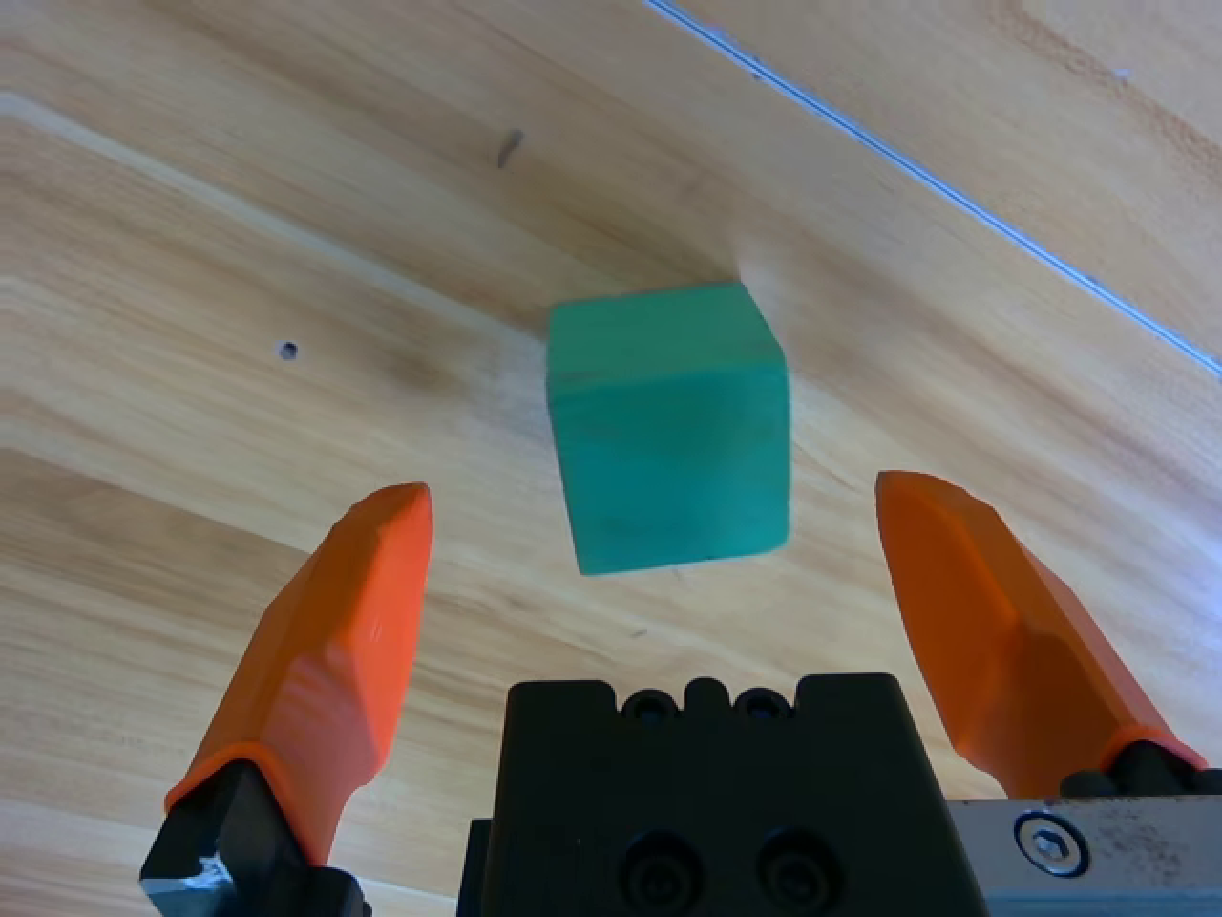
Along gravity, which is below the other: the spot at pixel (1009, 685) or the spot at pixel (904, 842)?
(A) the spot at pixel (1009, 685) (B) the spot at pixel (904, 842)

(A)

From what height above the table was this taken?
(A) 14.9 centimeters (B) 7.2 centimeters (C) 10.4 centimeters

(A)

